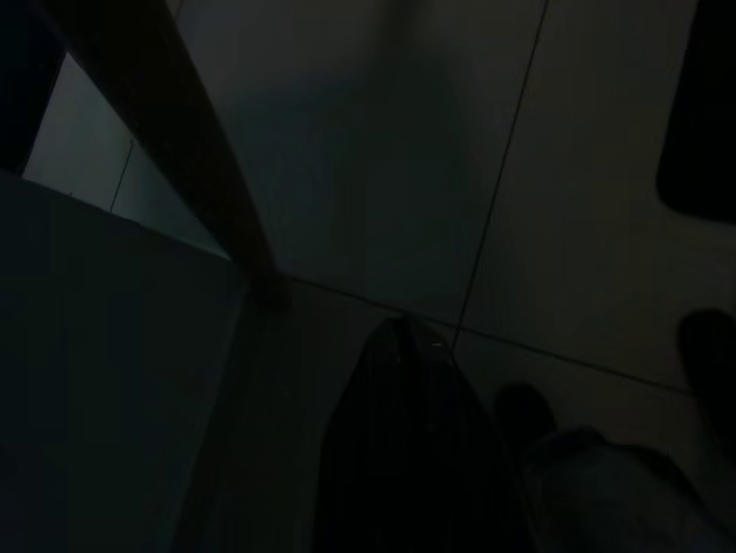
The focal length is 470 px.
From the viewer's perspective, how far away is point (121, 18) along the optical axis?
0.644 feet

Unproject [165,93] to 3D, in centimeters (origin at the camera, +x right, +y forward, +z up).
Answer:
(-10.4, 23.9, 9.4)

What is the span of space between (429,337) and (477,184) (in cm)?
59.5

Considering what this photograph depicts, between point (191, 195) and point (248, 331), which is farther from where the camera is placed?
point (248, 331)

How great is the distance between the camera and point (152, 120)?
9.84 inches

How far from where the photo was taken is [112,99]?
233mm

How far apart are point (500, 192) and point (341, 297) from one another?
26.1cm

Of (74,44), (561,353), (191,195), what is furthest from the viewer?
(561,353)

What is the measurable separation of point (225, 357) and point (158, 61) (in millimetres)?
408

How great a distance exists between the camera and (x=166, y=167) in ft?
0.960

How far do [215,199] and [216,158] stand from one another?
0.041 metres

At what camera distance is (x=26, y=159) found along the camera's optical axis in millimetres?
773

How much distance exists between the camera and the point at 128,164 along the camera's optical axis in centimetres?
74.3

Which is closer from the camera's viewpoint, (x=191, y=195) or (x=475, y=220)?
(x=191, y=195)

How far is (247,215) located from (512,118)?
435 millimetres

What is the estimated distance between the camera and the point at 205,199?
0.335m

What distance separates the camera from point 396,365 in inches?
3.19

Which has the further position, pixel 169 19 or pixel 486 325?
pixel 486 325

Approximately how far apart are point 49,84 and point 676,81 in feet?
3.176

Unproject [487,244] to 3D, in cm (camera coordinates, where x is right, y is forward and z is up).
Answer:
(16.1, 63.9, 4.4)

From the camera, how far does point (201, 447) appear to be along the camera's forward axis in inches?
22.87

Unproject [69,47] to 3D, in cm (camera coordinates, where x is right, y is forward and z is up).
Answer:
(-12.8, 20.1, 9.9)

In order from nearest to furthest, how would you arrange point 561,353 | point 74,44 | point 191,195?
point 74,44, point 191,195, point 561,353
